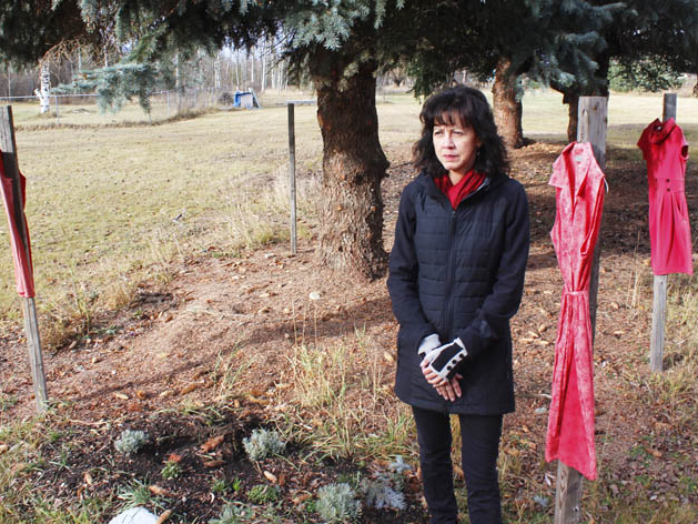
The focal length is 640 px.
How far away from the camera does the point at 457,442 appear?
351 centimetres

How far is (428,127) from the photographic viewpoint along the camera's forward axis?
8.49 ft

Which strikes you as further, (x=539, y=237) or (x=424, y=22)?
(x=539, y=237)

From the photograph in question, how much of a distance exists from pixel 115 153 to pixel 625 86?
44.3 ft

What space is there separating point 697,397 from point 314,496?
8.54 ft

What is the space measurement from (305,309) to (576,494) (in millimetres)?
3010

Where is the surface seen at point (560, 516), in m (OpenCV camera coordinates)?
(0.85, 1.03, 2.58)

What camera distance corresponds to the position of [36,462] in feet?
10.9

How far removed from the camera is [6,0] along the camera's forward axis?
4.13 m

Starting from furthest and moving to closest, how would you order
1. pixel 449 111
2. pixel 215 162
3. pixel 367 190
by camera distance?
1. pixel 215 162
2. pixel 367 190
3. pixel 449 111

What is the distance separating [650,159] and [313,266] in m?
3.10

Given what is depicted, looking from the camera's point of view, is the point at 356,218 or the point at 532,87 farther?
the point at 356,218

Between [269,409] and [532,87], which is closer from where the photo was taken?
[269,409]

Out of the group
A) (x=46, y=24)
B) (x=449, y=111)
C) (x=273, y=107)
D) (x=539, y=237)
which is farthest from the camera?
(x=273, y=107)

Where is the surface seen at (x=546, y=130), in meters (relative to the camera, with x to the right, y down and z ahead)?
(7.33, -4.88, 23.75)

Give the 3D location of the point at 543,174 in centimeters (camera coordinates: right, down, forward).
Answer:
(327, -147, 1076)

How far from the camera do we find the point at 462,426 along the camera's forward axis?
2.60m

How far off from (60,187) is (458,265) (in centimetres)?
1213

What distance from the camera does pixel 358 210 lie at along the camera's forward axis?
5698mm

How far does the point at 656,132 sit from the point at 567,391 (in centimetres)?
254

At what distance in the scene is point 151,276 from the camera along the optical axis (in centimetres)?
653

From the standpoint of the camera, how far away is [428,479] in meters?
2.73

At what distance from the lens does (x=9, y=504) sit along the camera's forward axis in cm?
304
